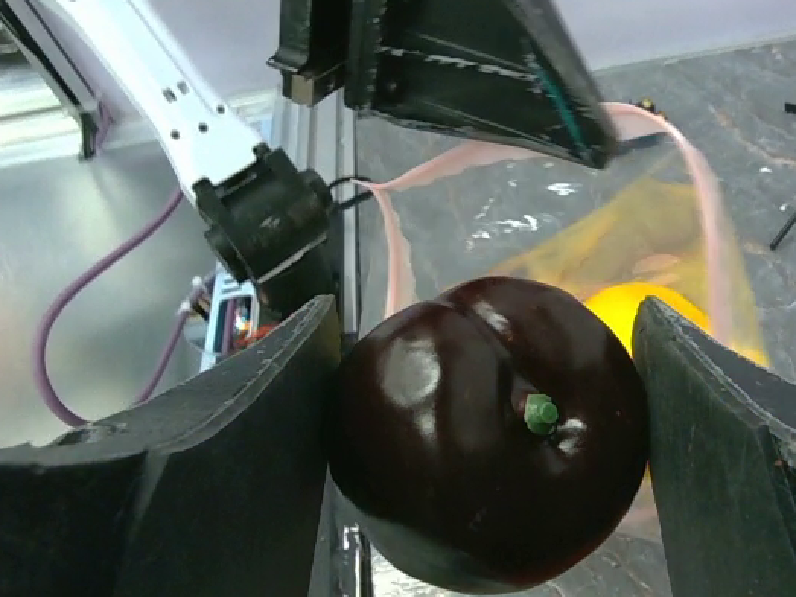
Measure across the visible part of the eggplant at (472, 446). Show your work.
Physical size ≈ 5.8 cm
Opposite edges: (358, 515), (625, 355)
Size in pixels = √((625 - 358)² + (515 - 355)²) = 311 px
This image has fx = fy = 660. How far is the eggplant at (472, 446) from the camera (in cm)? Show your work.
Distance = focal length · physical size / size in pixels = 660 · 5.8 / 311 = 12.3 cm
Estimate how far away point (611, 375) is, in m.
0.125
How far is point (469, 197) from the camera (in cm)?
61.7
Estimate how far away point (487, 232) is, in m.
0.585
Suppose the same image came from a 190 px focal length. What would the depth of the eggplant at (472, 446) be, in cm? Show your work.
Distance = focal length · physical size / size in pixels = 190 · 5.8 / 311 = 3.5 cm
